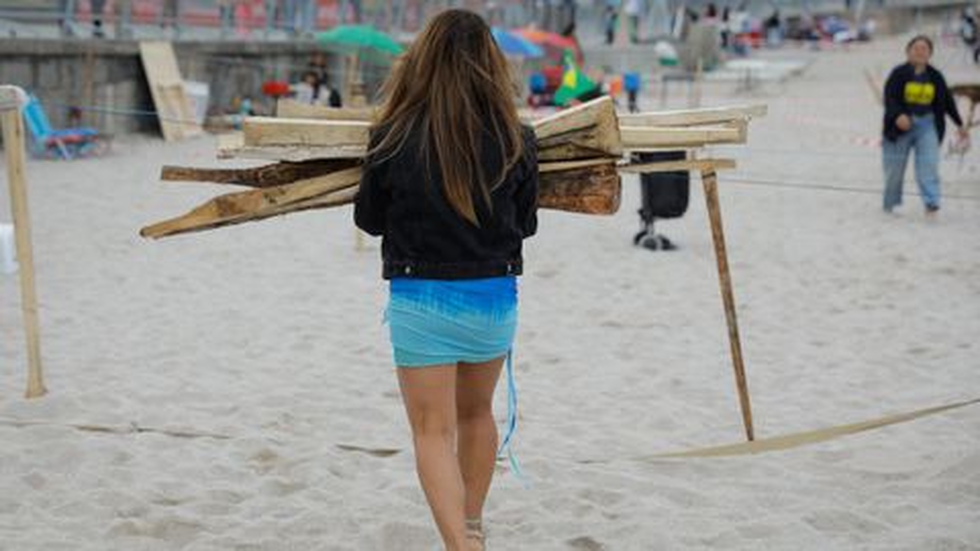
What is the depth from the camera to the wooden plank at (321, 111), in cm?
346.1
